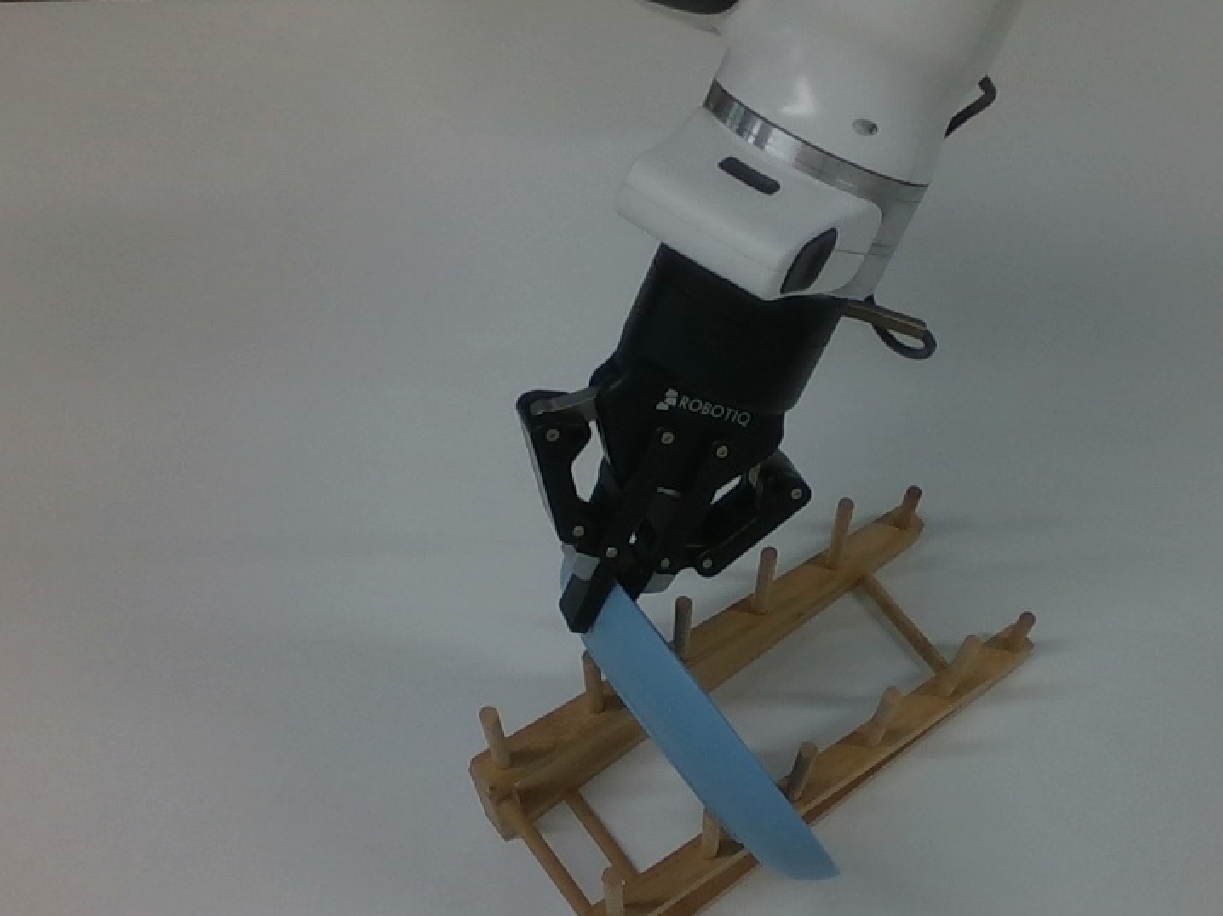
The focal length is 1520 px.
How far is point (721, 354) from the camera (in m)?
0.56
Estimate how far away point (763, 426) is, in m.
0.61
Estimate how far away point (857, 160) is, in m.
0.52
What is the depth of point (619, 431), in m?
0.58
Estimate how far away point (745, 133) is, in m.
0.52
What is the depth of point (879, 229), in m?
0.54
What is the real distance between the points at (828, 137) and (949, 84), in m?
0.05
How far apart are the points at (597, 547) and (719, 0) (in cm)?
21.3
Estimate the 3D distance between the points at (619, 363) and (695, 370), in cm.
3.7
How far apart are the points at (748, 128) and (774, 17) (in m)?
0.04
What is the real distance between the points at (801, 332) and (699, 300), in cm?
4.0
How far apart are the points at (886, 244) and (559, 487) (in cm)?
15.5
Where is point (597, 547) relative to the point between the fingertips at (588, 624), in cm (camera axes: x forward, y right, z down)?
-3.4, 0.6, -3.3
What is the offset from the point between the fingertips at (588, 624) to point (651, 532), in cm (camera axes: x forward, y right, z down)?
-1.2, 2.7, -3.9
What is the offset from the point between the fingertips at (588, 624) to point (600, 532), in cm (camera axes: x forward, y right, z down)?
-3.6, 0.8, -3.9
